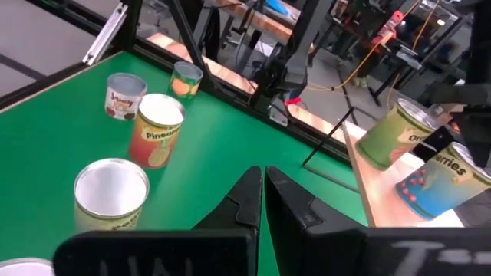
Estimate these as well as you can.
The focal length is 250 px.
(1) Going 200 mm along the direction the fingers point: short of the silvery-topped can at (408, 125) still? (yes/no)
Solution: Yes.
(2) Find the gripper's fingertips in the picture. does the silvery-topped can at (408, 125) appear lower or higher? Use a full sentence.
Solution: In the picture, the silvery-topped can at (408, 125) appears higher than the gripper's fingertips.
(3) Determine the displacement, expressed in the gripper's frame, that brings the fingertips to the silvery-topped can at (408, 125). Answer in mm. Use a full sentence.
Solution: The TCP reaches the silvery-topped can at (408, 125) after a tool-frame translation of 230 mm right, 57 mm down and 247 mm forward.
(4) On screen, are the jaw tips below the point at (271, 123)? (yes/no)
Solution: Yes.
